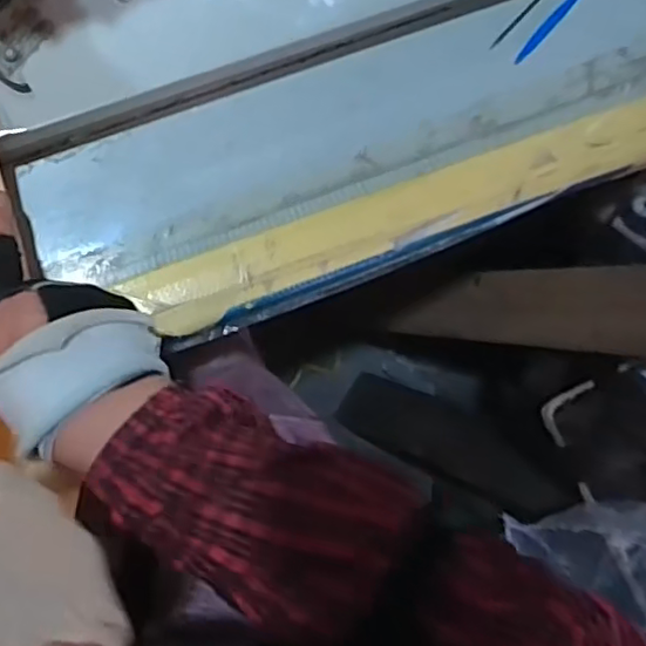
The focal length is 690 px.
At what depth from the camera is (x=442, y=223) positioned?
1.632ft

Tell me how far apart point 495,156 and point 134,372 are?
0.31m

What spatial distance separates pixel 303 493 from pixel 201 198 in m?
0.21

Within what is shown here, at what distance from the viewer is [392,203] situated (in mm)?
490

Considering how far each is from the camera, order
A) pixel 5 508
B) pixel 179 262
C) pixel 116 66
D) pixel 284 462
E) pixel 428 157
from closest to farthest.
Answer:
pixel 5 508 → pixel 284 462 → pixel 116 66 → pixel 179 262 → pixel 428 157

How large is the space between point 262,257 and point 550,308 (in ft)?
1.13

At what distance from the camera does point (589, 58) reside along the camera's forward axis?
1.762 feet

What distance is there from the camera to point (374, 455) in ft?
3.99

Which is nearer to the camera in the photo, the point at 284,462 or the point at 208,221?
the point at 284,462

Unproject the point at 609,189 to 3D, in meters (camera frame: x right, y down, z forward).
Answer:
(0.260, -0.136, 0.727)

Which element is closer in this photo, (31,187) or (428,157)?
(31,187)

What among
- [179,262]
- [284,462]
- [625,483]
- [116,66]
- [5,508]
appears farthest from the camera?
[625,483]

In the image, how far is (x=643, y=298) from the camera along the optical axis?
0.63 m

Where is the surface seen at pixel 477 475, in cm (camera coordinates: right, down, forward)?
(15.5, 15.5, 88.1)

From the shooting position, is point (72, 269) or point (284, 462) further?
point (72, 269)

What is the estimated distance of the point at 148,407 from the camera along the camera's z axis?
13.01 inches

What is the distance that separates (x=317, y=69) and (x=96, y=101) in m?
0.17

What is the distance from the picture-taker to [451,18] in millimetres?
511

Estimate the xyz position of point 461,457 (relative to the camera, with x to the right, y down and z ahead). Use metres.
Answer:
(0.144, 0.144, 0.918)

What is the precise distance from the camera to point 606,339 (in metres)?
0.65

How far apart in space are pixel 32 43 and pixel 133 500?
0.903 feet

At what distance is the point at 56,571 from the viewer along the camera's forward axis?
0.754ft

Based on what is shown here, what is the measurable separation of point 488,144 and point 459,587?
30.0cm
